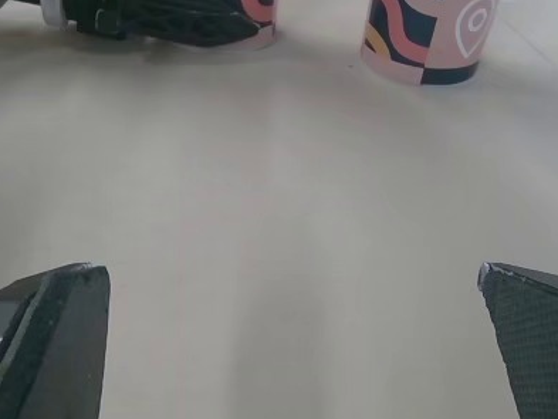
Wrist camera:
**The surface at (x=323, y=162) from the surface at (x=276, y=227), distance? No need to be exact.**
47 millimeters

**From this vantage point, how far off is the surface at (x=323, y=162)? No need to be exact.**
228 millimeters

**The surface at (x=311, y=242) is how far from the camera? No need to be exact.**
188 millimeters

